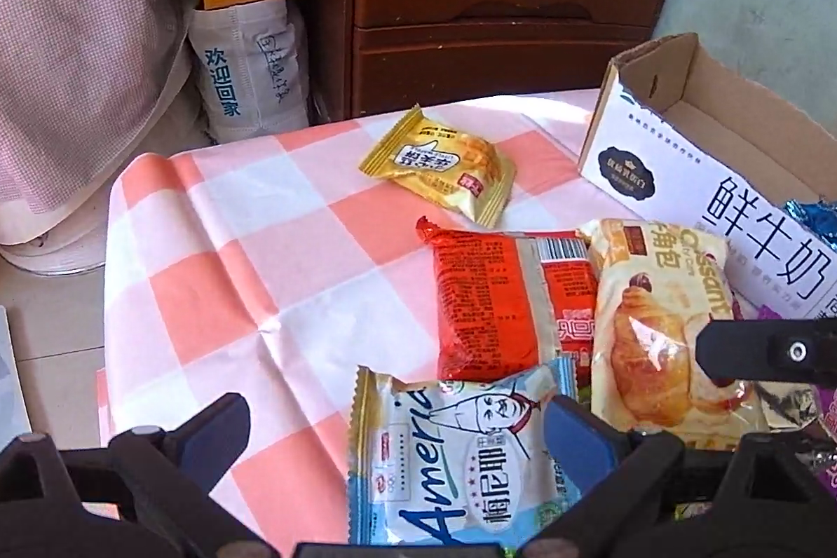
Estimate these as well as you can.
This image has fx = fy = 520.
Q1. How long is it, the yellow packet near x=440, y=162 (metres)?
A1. 0.085 metres

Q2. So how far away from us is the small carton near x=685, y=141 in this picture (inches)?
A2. 10.1 inches

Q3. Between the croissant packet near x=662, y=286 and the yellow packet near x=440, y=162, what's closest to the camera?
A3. the croissant packet

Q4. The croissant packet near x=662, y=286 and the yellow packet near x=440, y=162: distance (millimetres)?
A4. 153 millimetres

